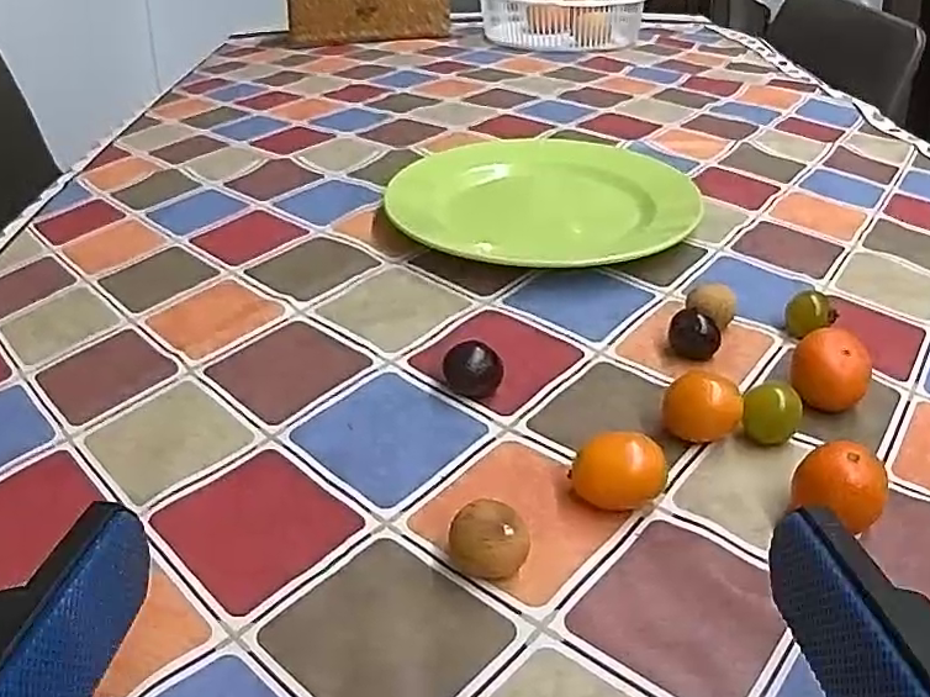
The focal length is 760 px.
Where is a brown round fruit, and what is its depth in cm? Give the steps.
Position in the image: (484, 537)
Endpoints: (448, 540), (529, 540)
Span in pixels = 529 - 448 = 81 px
Real span ≈ 2.9 cm
Depth = focal length × real span / span in pixels = 760 × 2.9 / 81 = 27.2 cm
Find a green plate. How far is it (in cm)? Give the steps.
Position in the image: (518, 204)
Endpoints: (384, 203), (701, 203)
Span in pixels = 701 - 384 = 317 px
Real span ≈ 21.9 cm
Depth = focal length × real span / span in pixels = 760 × 21.9 / 317 = 52.5 cm
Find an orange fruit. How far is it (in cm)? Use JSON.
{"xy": [840, 476], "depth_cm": 25.6}
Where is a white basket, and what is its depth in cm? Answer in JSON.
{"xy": [532, 14], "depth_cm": 100.8}
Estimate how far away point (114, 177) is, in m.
0.66
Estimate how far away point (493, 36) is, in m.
1.09
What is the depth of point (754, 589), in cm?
24.9
